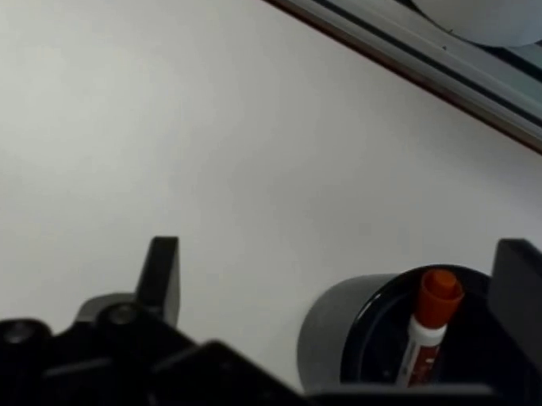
How far does the camera sit from the cup at (x=334, y=334)? Use inches. Spell it out.
Twelve inches
Determine whether the spot at pixel (x=125, y=60) is located at a distance greater than 33 inches from the camera. (Y/N)
N
Guess how far the capped marker at (x=430, y=318) is from the lens. Use inches. Spell it out.
Eleven inches
Which sits closer to the camera, the spot at pixel (x=124, y=32) or the spot at pixel (x=147, y=306), in this frame?
The spot at pixel (x=147, y=306)
Measure the straight-line distance from the cup at (x=334, y=334) to the capped marker at (x=430, y=318). Use inches. Spell it out.
Two inches
What distance is the spot at pixel (x=473, y=178) from the camera at? Use inches. Spell it out.
Sixteen inches
Tell me how far into the scene the spot at pixel (x=439, y=46) sits, measured from the camera. Use inches. Spell it out.
Fourteen inches
